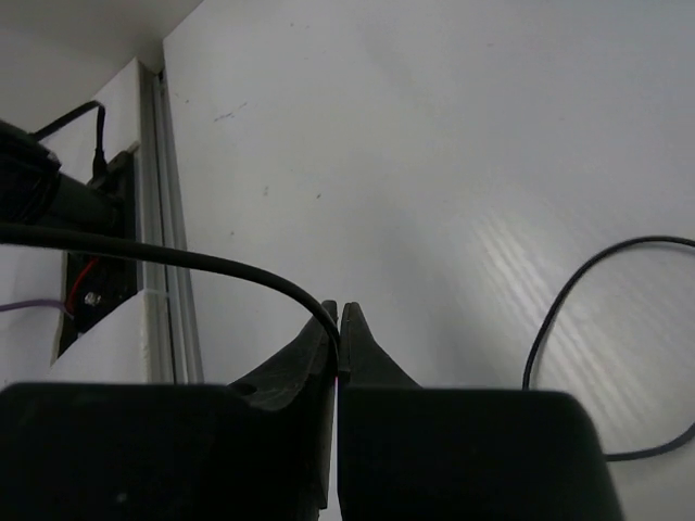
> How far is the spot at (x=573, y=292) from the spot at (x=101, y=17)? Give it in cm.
62.2
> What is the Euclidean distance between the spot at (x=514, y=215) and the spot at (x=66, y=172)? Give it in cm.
55.4
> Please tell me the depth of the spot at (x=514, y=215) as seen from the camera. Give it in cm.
20.8
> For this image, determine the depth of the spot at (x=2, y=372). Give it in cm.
41.2
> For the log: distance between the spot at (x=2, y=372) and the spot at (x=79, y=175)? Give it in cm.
23.1
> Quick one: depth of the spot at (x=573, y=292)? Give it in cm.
17.9
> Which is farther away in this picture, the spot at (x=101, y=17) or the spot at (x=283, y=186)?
spot at (x=101, y=17)
